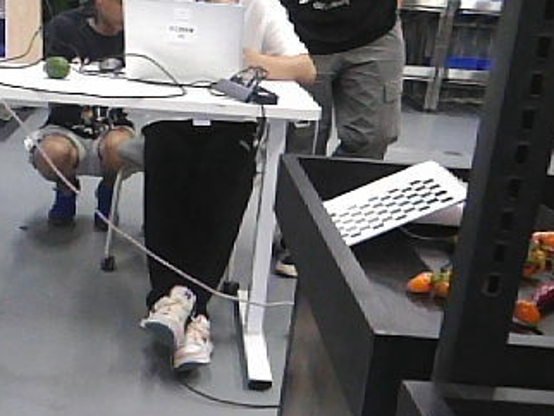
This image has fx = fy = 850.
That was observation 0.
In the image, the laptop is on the left.
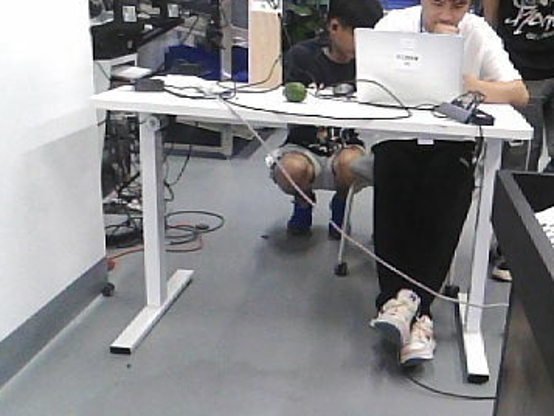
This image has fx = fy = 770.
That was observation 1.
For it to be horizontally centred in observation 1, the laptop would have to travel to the left.
